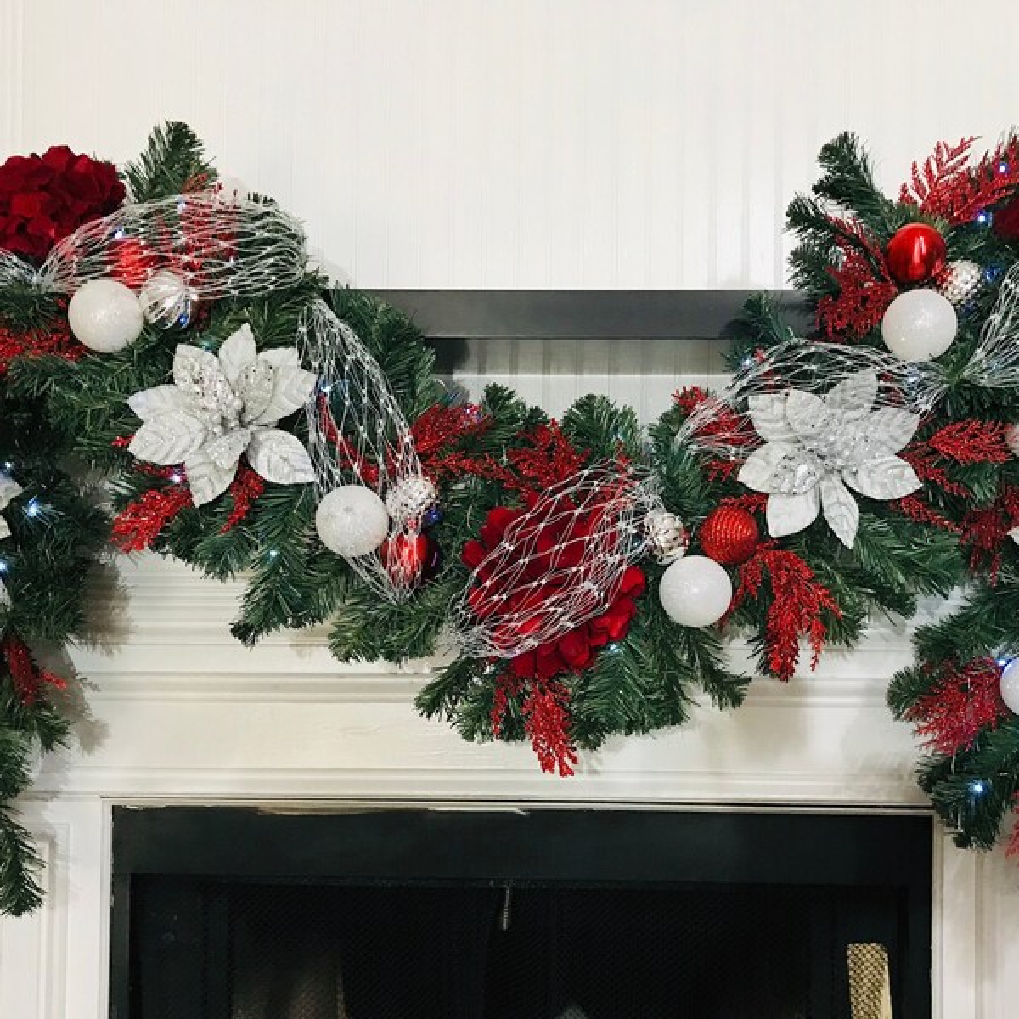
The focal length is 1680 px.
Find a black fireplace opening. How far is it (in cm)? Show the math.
Pixel: (518, 916)
Edge pixels: (118, 916), (926, 916)
Span in the image = 926 - 118 = 808 px
Actual span ≈ 102.6 cm
Distance from the camera = focal length × actual span / span in the image = 1680 × 102.6 / 808 = 213.3 cm
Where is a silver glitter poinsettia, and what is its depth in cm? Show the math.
Pixel: (827, 456)
Edge pixels: (746, 484), (919, 420)
Span in the image = √((919 - 746)² + (484 - 420)²) = 184 px
Actual span ≈ 20.3 cm
Distance from the camera = focal length × actual span / span in the image = 1680 × 20.3 / 184 = 185.3 cm
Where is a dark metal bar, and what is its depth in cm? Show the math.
Pixel: (576, 315)
Edge pixels: (372, 291), (800, 315)
Span in the image = √((800 - 372)² + (315 - 291)²) = 429 px
Actual span ≈ 48.8 cm
Distance from the camera = focal length × actual span / span in the image = 1680 × 48.8 / 429 = 191.1 cm
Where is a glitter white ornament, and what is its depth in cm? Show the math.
Pixel: (226, 415)
Edge pixels: (131, 440), (313, 389)
Span in the image = √((313 - 131)² + (440 - 389)²) = 189 px
Actual span ≈ 20.7 cm
Distance from the camera = focal length × actual span / span in the image = 1680 × 20.7 / 189 = 184.0 cm
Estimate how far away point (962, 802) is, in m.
1.88
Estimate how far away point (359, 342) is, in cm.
187.7
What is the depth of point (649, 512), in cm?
185.3
